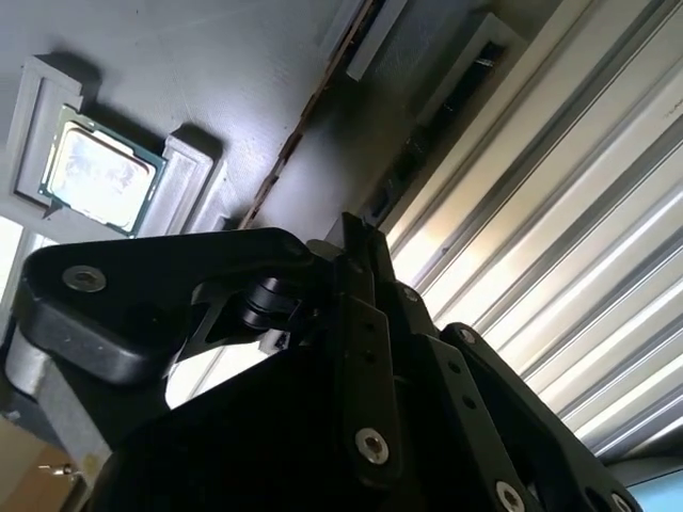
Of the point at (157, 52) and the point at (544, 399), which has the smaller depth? the point at (157, 52)
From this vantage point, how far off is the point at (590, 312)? ~0.201 metres
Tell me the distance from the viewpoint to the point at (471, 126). ~0.159 metres
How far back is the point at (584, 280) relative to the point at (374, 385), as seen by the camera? ~0.118 metres
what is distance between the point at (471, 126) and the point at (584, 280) ~0.093 metres
